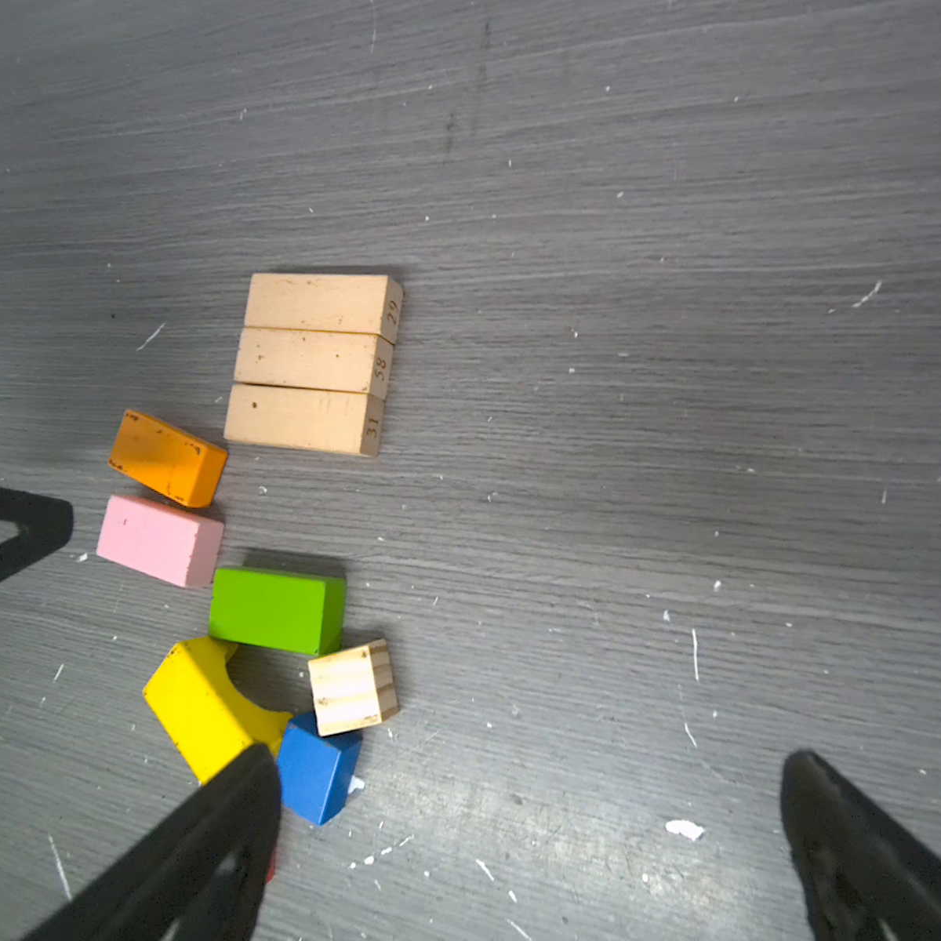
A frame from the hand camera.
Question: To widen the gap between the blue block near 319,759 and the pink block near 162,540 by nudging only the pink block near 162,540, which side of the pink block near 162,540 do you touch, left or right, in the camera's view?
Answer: right

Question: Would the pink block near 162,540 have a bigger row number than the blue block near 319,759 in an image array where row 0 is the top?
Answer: no

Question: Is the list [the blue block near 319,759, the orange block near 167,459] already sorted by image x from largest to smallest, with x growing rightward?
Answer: yes

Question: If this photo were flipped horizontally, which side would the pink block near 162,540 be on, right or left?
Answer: right

